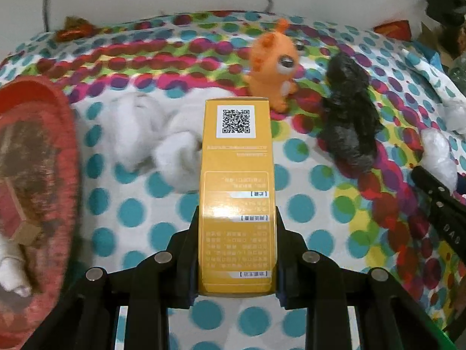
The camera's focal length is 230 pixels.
Say the depth of the yellow carton.
1: 17.3 centimeters
2: 33.9 centimeters
3: 66.5 centimeters
4: 8.8 centimeters
-> 4
the yellow carton broader than 5 centimeters
1: Yes
2: No
-> 2
